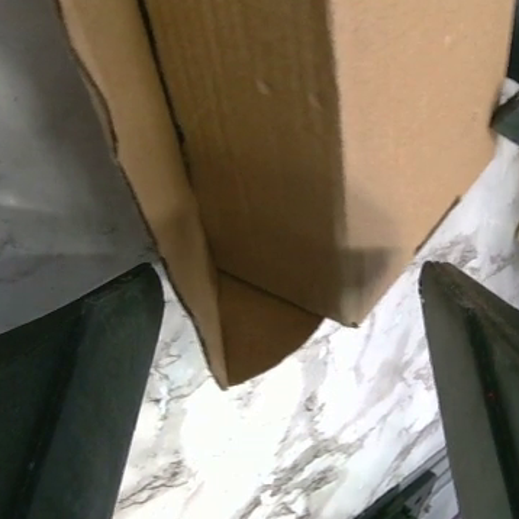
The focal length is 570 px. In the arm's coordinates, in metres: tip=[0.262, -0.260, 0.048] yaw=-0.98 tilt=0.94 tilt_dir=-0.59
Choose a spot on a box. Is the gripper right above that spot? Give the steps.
Box: pixel (287, 16)
Going straight down, the gripper lands at: (289, 272)
Offset right in the picture ≈ -0.009 m
Offset up in the picture ≈ 0.069 m
Picture right, in the arm's axes = (cos(yaw), sin(yaw)) = (cos(-0.98), sin(-0.98)) = (0.557, -0.830)
Picture up, in the arm's axes = (-sin(yaw), cos(yaw)) = (0.830, 0.557)
Move = offset right * picture right + offset up * picture up = -0.009 * (0.557, -0.830) + 0.069 * (0.830, 0.557) = (0.052, 0.046) m
Goal = tip + move = (0.262, -0.260) + (0.052, 0.046) = (0.314, -0.214) m
Distance to move = sqrt(0.052^2 + 0.046^2) = 0.069 m
Lined up (within 0.02 m)? 0.069 >= 0.02, so no
